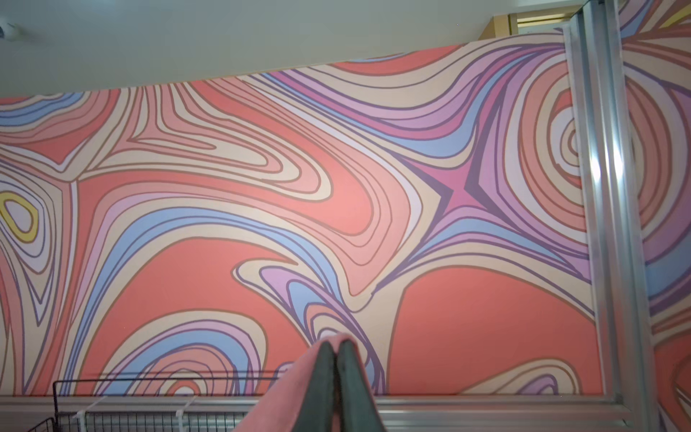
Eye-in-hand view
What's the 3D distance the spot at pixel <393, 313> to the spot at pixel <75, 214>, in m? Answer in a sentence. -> The distance of the spot at pixel <393, 313> from the spot at pixel <75, 214> is about 0.573 metres.
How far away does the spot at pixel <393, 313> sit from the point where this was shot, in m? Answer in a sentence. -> As far as I can tell, the spot at pixel <393, 313> is 0.372 metres from the camera.
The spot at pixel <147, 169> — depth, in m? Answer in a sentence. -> In camera coordinates, the spot at pixel <147, 169> has a depth of 0.427 metres.
